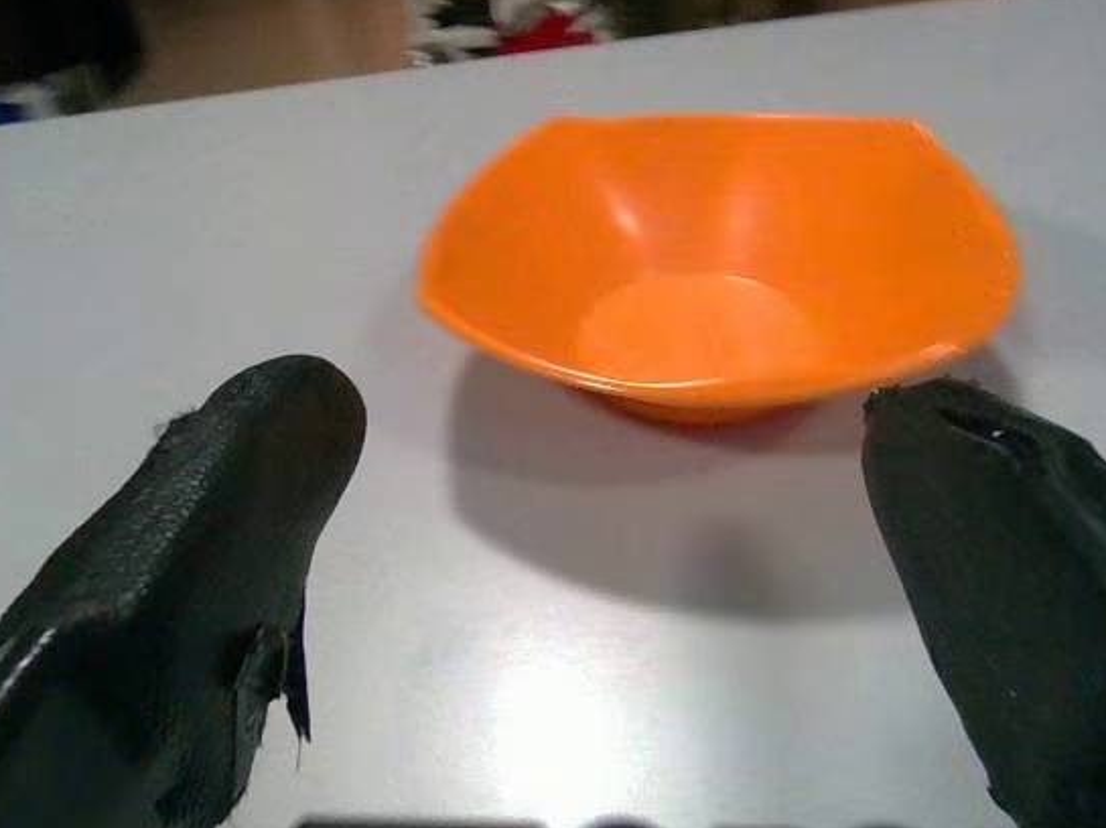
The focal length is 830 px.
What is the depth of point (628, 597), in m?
0.249
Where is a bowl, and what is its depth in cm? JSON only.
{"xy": [723, 256], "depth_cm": 35.2}
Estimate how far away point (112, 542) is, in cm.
6.3
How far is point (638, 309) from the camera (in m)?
0.341
